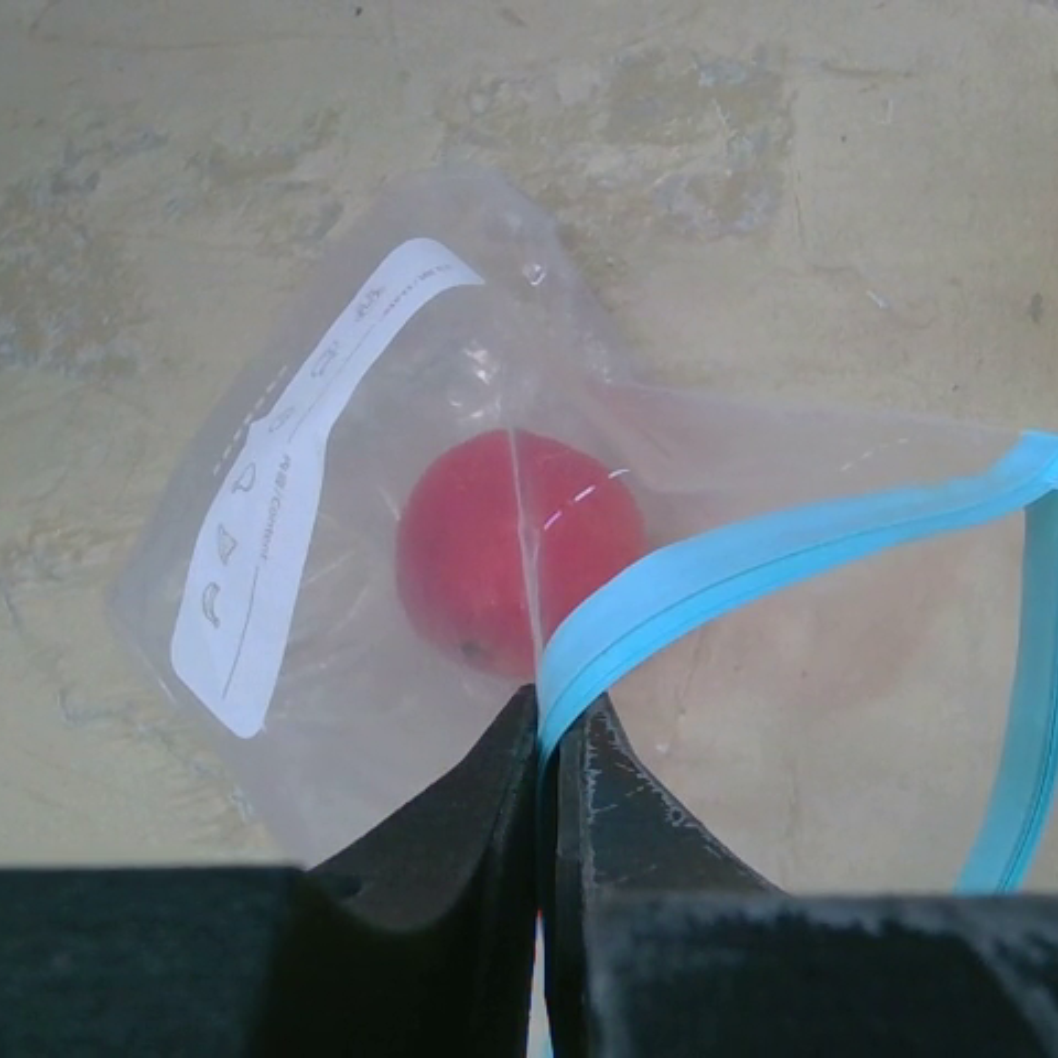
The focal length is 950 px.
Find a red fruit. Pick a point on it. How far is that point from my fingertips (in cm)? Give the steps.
Where the fingertips would meet: pixel (563, 692), depth ≈ 14.8 cm
Red fruit: pixel (514, 541), depth ≈ 27.5 cm
Forward = object depth − fingertip depth = 27.5 − 14.8 = 12.7 cm
Right of the fingertips ≈ -2.1 cm
Down from the fingertips ≈ -2.3 cm
Total distance = √(forward² + right² + down²) = √(12.7² + (-2.1)² + (-2.3)²) = 13.1 cm
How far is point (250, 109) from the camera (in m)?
0.404
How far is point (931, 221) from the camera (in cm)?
33.6
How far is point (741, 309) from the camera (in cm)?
34.4
